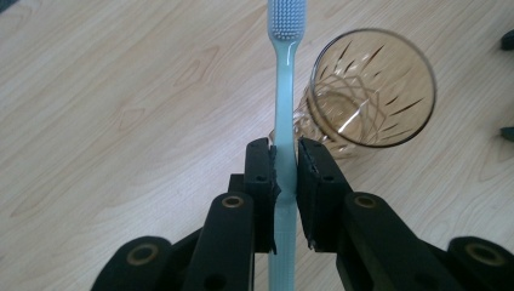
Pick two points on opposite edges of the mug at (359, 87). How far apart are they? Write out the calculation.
Actual span ≈ 8.0 cm
Edge pixels: (305, 89), (435, 86)
Span in pixels = √((435 − 305)² + (89 − 86)²) = 130 px
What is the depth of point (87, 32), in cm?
27.7
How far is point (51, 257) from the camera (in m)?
0.24
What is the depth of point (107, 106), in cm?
26.4
